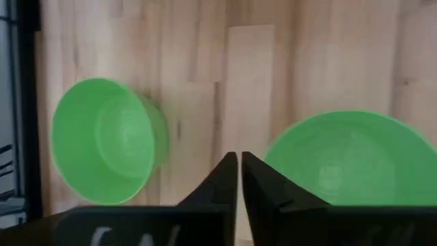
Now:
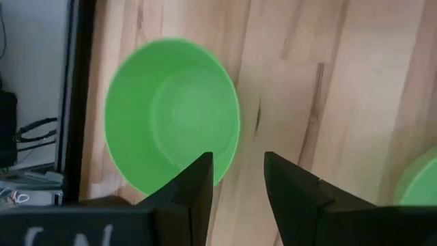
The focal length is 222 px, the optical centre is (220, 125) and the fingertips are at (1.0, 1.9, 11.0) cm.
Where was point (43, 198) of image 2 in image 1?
[6, 223]
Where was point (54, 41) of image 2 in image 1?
out of view
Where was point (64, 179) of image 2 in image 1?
[25, 202]
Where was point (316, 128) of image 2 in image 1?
[219, 132]
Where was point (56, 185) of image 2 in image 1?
[18, 209]
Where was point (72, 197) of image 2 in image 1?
[35, 217]
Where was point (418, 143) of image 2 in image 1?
[284, 129]
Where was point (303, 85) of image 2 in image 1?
[206, 100]
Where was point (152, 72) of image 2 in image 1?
[90, 102]
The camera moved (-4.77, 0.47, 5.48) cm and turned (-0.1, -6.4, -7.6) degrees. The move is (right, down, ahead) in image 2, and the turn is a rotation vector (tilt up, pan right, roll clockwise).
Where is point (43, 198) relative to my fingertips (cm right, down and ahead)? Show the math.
Same point in image 1: (6, 223)
Lens distortion: small
Corrected for the turn = (6, 223) rotated by (0.1, 6.4, 7.6) degrees = (40, 188)
Shift in y = 188 − 198 = -10 px
Pixels from centre = 188 − 125 = 63 px
Depth = (focal length × move down − pixels from centre × move ahead) / shift = (222 × 0.47 − 63 × 5.48) / (-10) = (104.34 − 345.24) / (-10) = -240.9 / (-10) = 24.1 cm
Right of the camera ≈ -19.5 cm
Down from the camera ≈ 8.1 cm
From the fingertips = (right, down, depth) − fingertips = (-19.5, 8.1, 24.1) − (1.0, 1.9, 11.0) = (-20.5, 6.2, 13.1) cm
If I closed now, would that point be between the fingertips? no
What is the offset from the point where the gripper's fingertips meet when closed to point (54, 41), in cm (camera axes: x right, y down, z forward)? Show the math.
Same point in image 1: out of view, so can't triangulate
Depth by eye ≈ 24.7 cm
Right of the camera ≈ -18.7 cm
Down from the camera ≈ -9.5 cm
From the fingertips = (right, down, depth) − fingertips = (-18.7, -9.5, 24.7) − (1.0, 1.9, 11.0) = (-19.7, -11.4, 13.7) cm
If I closed now, would that point be between the fingertips? no
